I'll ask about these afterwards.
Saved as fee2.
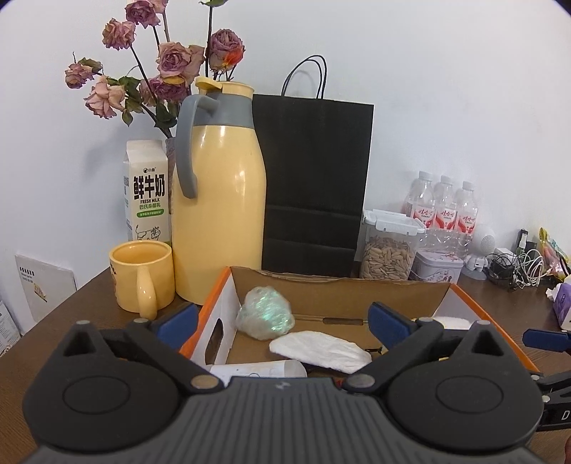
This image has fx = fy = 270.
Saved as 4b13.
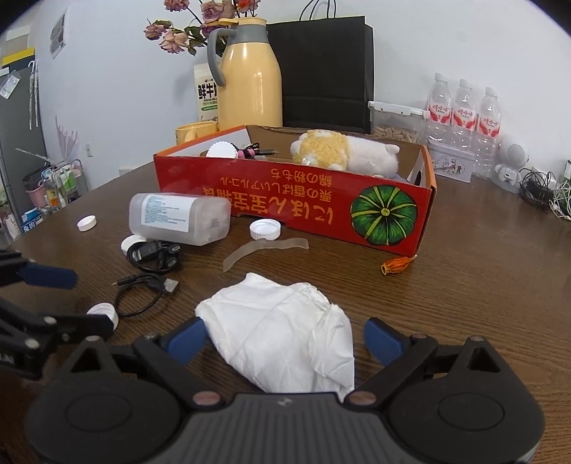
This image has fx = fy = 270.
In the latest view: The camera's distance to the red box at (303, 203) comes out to 9.7 inches.
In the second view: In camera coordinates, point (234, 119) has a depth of 18.6 inches.
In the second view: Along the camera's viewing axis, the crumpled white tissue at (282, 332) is 4.9 inches out.
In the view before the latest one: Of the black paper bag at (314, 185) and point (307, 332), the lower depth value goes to point (307, 332).
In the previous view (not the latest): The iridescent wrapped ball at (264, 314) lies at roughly 11.4 inches from the camera.
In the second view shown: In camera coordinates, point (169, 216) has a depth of 8.1 inches.
